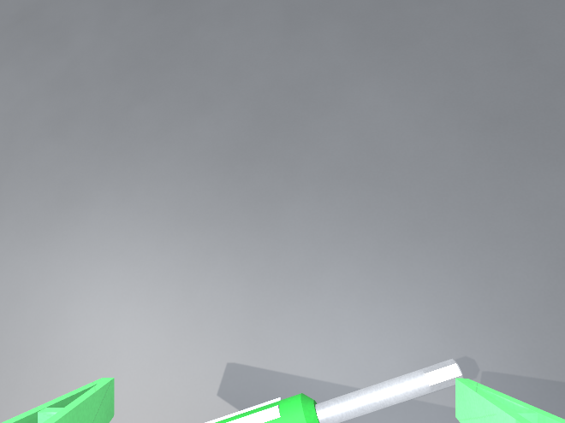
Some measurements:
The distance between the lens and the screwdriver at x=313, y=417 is 12.8 cm.
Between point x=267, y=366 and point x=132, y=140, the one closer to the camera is point x=267, y=366.
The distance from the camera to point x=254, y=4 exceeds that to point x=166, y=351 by 6.6 cm.
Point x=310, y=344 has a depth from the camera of 15.0 cm.
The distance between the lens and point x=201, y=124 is 20.1 cm.
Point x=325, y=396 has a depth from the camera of 14.2 cm.
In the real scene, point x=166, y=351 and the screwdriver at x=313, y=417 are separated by 6.2 cm, point to point.
